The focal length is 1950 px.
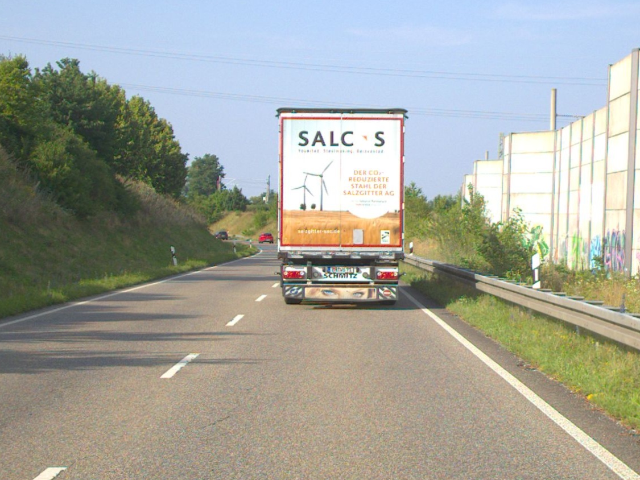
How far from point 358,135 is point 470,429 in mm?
22683

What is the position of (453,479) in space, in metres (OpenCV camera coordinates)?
(0.86, 1.54, 12.59)

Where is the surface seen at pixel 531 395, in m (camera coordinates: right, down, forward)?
(2.10, 1.53, 19.31)

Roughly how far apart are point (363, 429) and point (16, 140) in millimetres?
60475

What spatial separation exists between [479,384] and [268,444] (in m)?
6.44

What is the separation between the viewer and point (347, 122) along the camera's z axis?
126ft

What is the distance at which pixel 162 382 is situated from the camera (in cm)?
2051

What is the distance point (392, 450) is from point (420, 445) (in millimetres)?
328

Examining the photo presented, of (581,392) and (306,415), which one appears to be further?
(581,392)

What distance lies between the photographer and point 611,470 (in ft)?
42.4

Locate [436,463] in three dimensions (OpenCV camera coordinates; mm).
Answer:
(800, 1532, 13433)

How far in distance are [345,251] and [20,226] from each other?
2949cm

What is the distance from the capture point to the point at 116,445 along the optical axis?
14384mm

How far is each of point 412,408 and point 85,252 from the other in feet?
180

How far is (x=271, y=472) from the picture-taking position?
1289 cm

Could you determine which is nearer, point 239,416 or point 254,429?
point 254,429

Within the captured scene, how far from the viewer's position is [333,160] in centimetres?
3840

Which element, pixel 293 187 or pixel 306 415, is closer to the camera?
pixel 306 415

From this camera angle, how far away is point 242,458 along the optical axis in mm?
13722

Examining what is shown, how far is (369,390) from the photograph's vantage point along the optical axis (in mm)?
19761

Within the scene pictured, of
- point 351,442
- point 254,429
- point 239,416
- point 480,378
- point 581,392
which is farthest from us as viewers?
point 480,378

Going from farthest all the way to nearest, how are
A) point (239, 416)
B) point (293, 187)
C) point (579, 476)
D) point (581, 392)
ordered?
point (293, 187) > point (581, 392) > point (239, 416) > point (579, 476)

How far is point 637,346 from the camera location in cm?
1985
